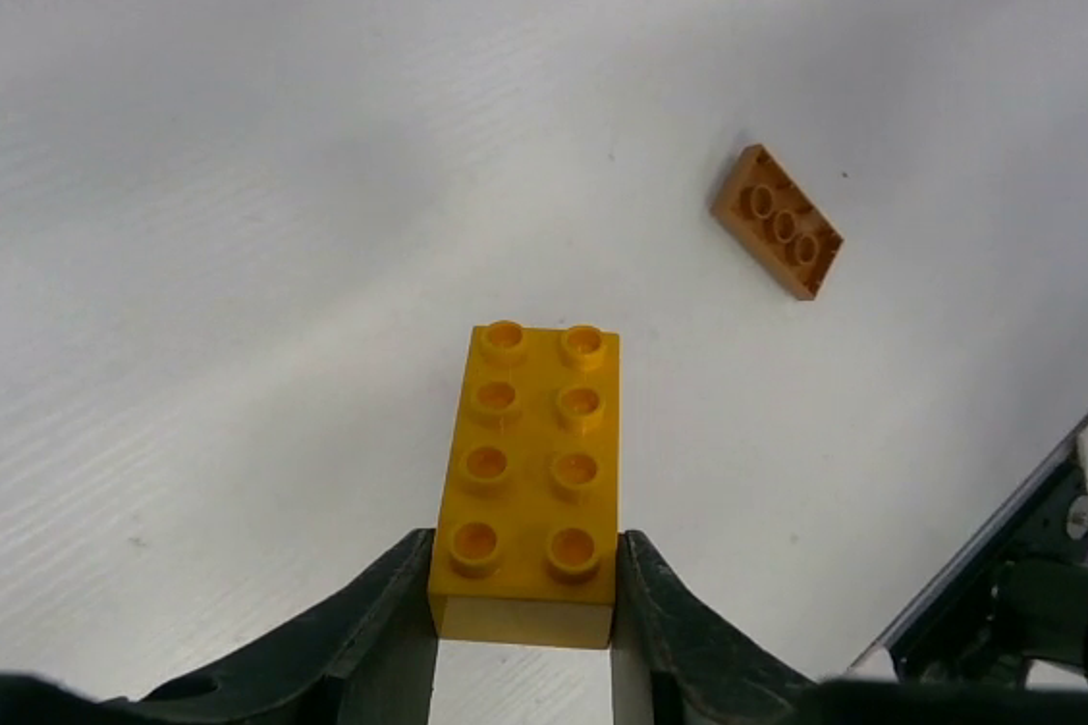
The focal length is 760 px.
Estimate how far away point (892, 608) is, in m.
0.41
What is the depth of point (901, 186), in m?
0.36
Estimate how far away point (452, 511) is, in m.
0.14
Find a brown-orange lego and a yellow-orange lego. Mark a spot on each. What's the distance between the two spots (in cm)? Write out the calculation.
Brown-orange lego: at (782, 218), depth ≈ 31.3 cm
Yellow-orange lego: at (531, 461), depth ≈ 14.1 cm
Difference in the image plane ≈ 14.4 cm
Depth difference = 31.3 − 14.1 = 17.2 cm
Distance = √(difference in the image plane² + depth difference²) = √(14.4² + 17.2²) = 22.4 cm
